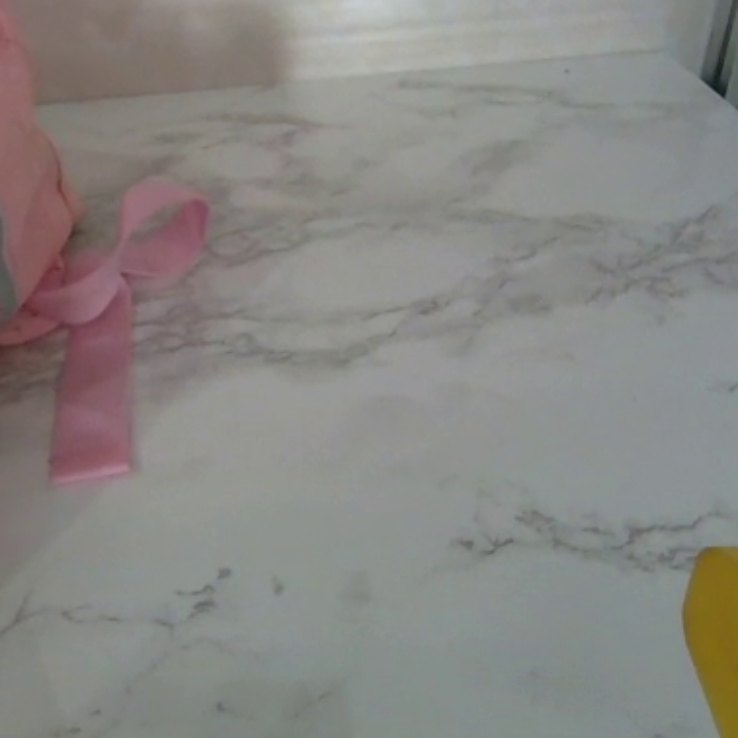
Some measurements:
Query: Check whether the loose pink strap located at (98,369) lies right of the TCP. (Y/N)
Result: N
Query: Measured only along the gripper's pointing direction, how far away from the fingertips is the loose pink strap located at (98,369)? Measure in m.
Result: 0.169 m
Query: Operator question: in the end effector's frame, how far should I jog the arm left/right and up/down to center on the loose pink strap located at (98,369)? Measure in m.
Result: 0.076 m left / 0.071 m down
